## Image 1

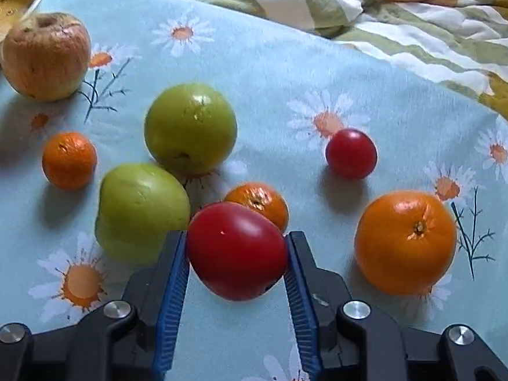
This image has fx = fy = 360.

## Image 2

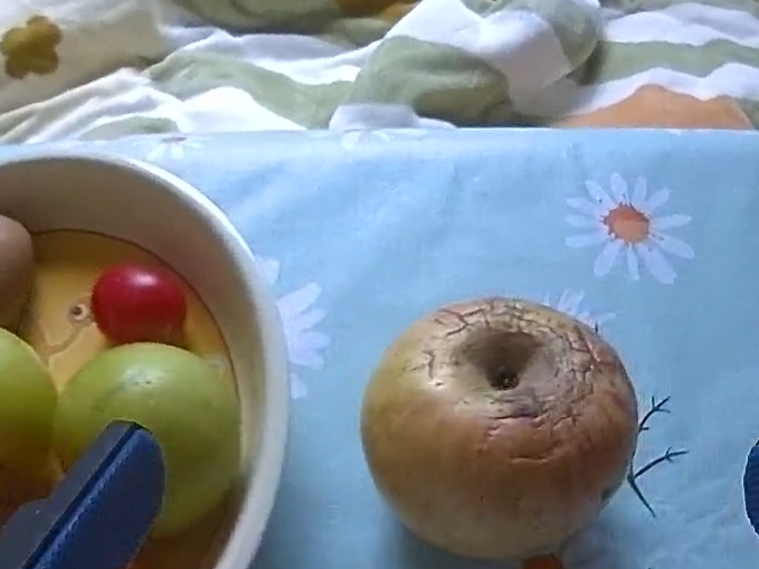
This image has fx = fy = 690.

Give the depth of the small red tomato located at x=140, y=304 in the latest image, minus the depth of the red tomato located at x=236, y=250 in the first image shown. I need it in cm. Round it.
9 centimeters
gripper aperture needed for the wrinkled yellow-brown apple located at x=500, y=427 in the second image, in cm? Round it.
7 centimeters
